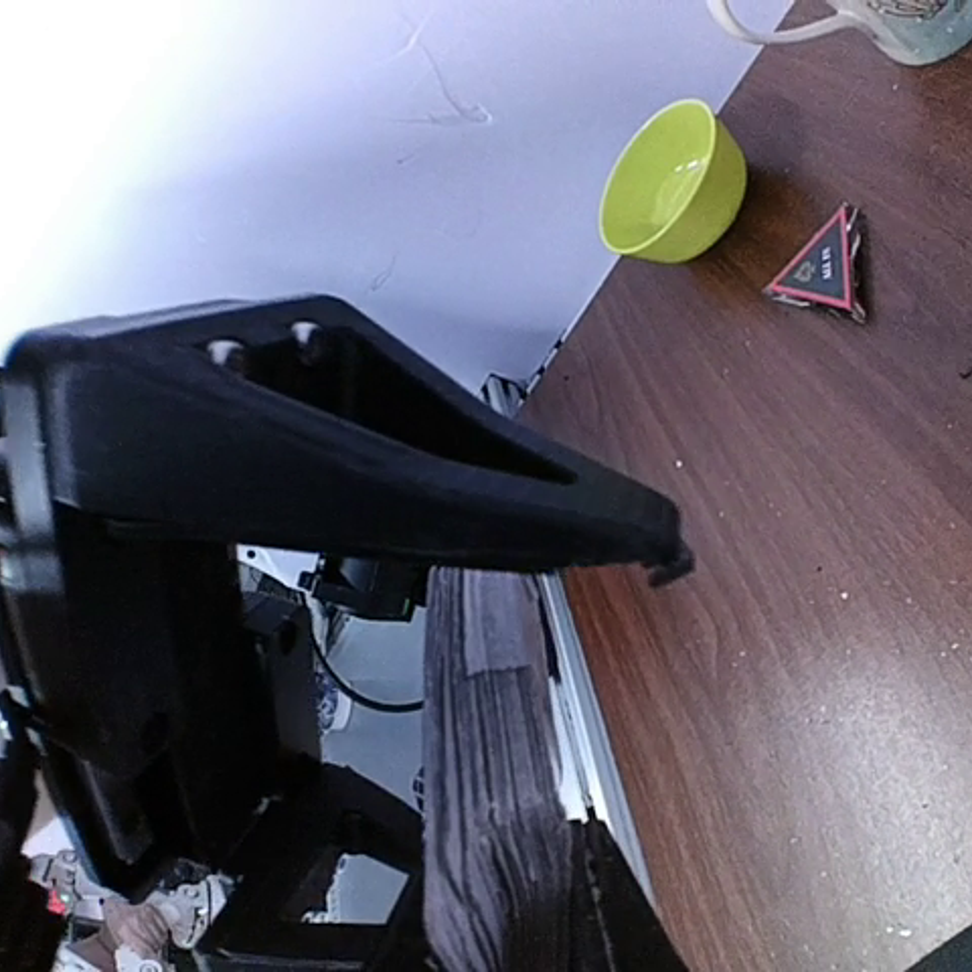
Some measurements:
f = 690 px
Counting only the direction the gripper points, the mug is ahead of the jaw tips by 259 mm.
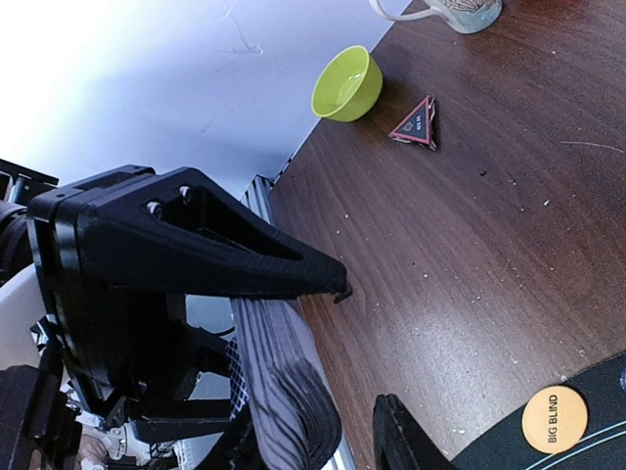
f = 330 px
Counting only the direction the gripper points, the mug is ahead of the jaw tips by 294 mm.
